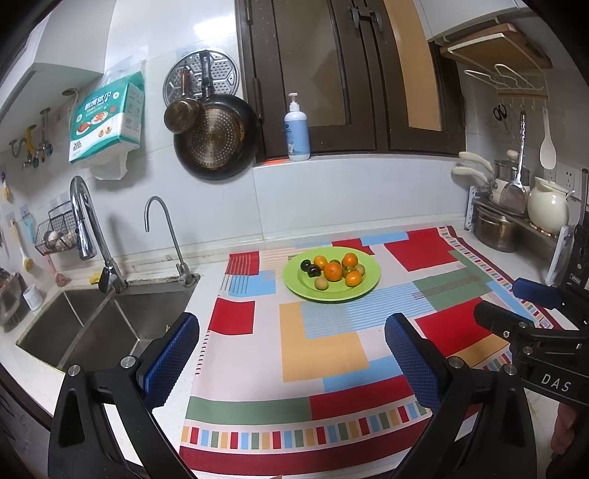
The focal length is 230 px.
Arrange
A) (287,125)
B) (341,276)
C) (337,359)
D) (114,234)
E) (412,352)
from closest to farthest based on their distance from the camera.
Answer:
(412,352) < (337,359) < (341,276) < (287,125) < (114,234)

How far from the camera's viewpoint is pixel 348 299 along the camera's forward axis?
428 millimetres

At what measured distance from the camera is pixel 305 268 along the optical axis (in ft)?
1.71

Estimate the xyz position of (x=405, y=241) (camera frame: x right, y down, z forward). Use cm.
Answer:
(33.2, -2.6, 60.5)

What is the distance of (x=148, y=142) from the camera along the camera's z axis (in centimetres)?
47.8

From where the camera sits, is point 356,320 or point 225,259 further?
point 225,259

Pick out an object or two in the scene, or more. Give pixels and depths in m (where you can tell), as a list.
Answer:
- rack (515, 219)
- steel sink (92, 324)
- dark pan (215, 138): 0.463 m

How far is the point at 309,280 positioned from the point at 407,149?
0.52m

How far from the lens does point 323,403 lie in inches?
9.53

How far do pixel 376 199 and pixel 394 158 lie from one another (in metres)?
0.13

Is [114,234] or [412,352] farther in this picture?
[114,234]

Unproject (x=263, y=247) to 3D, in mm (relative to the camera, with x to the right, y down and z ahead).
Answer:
(-79, -9, 626)

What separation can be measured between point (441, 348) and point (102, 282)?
80.1cm

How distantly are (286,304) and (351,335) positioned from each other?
0.478 feet

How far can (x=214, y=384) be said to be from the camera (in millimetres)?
276

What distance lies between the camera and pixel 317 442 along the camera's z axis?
7.56 inches

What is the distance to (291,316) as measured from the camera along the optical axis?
1.332ft

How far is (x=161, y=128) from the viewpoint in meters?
0.47
